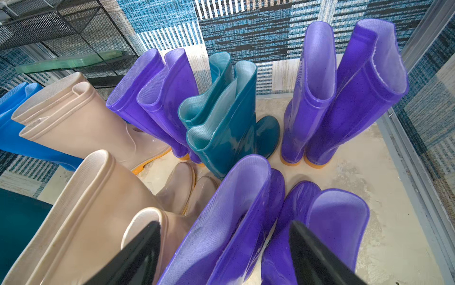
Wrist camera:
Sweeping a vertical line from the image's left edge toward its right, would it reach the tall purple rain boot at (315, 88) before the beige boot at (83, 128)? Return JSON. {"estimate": "no"}
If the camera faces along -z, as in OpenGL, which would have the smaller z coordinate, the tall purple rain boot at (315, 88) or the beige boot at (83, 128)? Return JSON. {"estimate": "the beige boot"}
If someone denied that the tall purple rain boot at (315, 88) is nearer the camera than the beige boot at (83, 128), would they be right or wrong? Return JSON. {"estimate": "wrong"}
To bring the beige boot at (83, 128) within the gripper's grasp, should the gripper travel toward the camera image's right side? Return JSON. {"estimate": "no"}
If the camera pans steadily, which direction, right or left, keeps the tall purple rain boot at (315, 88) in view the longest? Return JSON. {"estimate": "right"}
